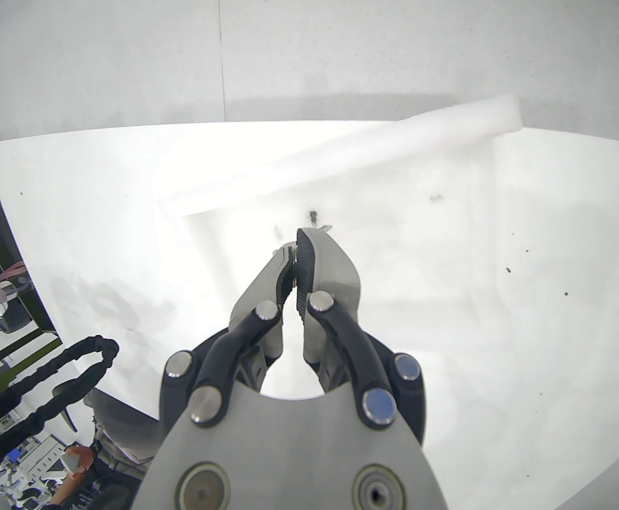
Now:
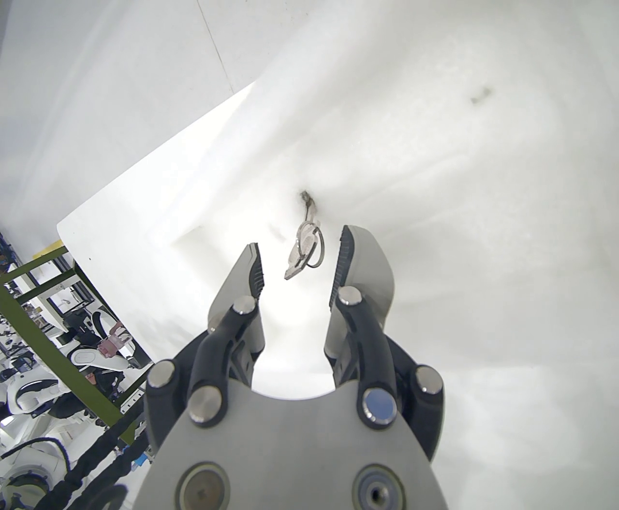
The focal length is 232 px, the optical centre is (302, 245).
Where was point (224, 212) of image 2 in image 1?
[236, 203]
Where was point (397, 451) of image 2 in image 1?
on the gripper
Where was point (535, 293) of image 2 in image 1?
[431, 312]
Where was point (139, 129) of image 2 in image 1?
[100, 64]
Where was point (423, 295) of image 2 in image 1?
[368, 301]
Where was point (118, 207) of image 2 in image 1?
[101, 156]
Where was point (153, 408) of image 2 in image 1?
on the gripper
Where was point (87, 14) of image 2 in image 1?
out of view
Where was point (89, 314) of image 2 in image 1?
out of view
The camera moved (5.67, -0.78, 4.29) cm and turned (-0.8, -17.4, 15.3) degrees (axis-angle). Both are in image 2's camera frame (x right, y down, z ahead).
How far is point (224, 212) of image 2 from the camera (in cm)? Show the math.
Match in image 1: (236, 203)
Lens distortion: small
Corrected for the turn = (236, 203) rotated by (0.8, 17.4, -15.3) degrees = (299, 211)
Parallax in x = 299 - 224 = 75 px
Pixels from centre = 299 - 302 = -3 px
Depth = (focal length * move right - pixels from centre * move ahead) / parallax = (232 * 5.67 - (-3) * 4.29) / 75 = (1315.44 - (-12.87)) / 75 = 1328.31 / 75 = 17.7 cm
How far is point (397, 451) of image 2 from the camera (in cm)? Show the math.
Match in image 1: it moves with the camera, so can't triangulate
Depth ~ 5.0 cm
